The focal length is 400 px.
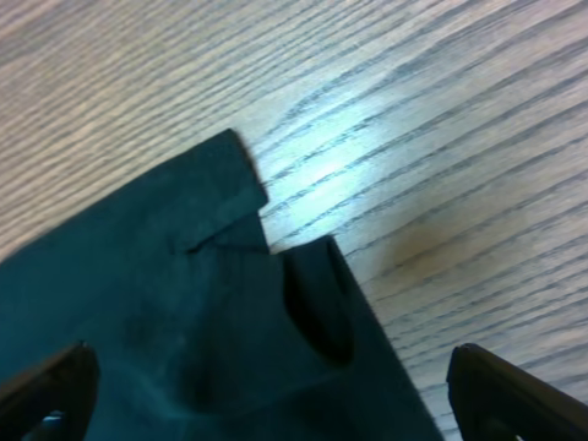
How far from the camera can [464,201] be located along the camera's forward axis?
14.9 centimetres

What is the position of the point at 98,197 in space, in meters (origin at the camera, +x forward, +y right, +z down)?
(0.177, -0.089, -0.010)

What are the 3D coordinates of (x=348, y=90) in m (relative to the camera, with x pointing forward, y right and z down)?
(0.155, 0.021, -0.051)

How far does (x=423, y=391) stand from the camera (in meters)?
0.154

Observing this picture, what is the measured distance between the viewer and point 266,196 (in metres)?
0.162

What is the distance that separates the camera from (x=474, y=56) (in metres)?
0.147

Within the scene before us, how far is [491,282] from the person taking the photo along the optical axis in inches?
5.83

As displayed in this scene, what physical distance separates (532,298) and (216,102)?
14.2cm

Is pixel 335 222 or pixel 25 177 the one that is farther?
pixel 25 177

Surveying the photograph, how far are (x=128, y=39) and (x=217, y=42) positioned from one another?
43 millimetres

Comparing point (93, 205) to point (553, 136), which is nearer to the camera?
point (553, 136)

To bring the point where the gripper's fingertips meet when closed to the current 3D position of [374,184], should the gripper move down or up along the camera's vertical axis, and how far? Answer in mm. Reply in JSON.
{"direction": "up", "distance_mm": 48}

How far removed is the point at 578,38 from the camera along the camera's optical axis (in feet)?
0.461

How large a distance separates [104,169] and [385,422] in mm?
160

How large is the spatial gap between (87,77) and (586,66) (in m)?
0.198

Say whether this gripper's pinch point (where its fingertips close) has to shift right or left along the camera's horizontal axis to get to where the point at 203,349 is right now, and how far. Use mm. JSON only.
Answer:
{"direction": "left", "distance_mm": 33}

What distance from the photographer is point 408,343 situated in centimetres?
15.4

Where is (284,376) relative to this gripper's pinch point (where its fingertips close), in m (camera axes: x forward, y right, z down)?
(0.068, 0.002, 0.029)

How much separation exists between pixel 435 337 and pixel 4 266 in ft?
0.656

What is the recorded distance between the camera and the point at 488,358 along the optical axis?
8.4 centimetres

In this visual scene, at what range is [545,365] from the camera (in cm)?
14.6

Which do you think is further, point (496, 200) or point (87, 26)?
point (87, 26)

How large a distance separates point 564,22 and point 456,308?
0.107 metres

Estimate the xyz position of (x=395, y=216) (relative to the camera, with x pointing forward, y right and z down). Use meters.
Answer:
(0.153, 0.038, -0.002)

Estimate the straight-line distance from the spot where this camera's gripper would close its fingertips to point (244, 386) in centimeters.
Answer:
8.1
